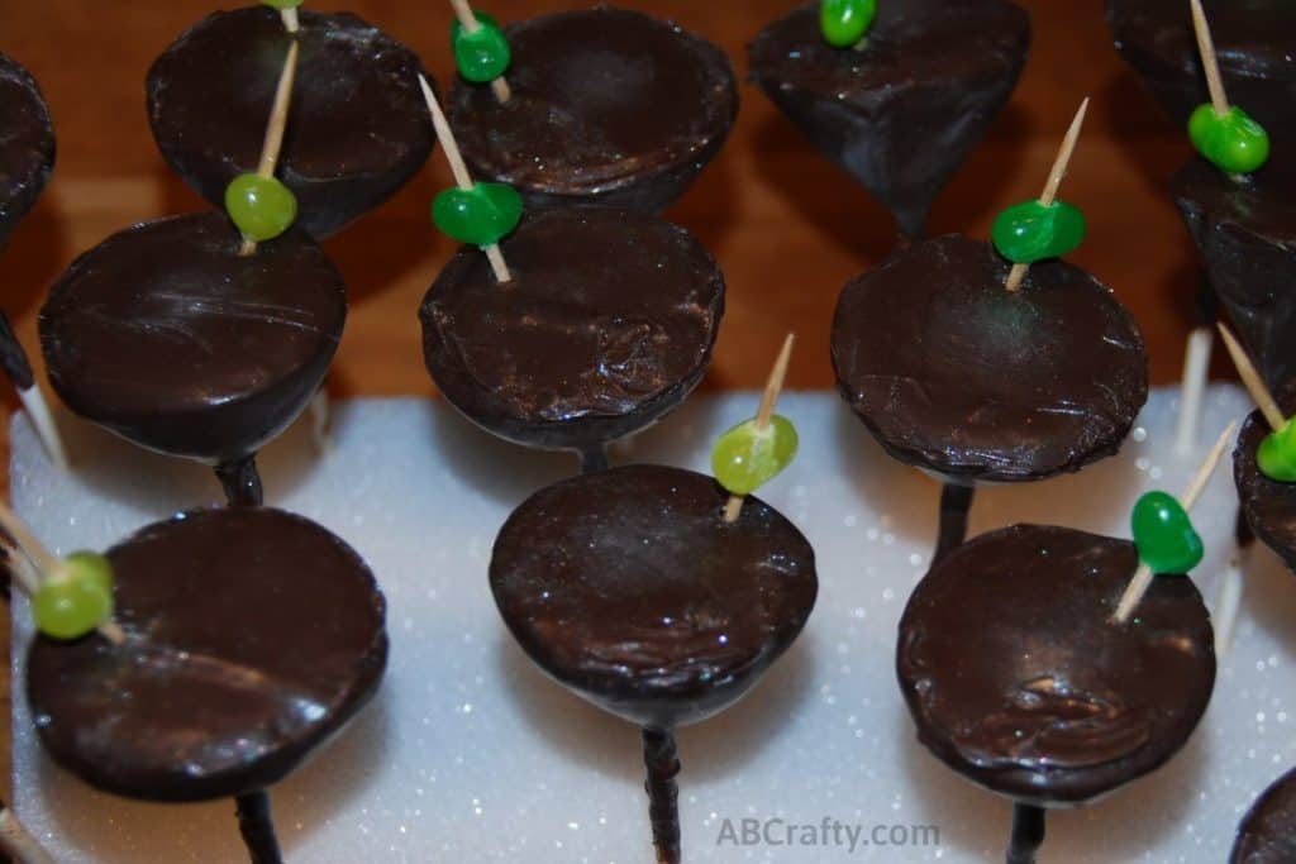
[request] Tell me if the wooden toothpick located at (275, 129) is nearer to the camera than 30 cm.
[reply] No
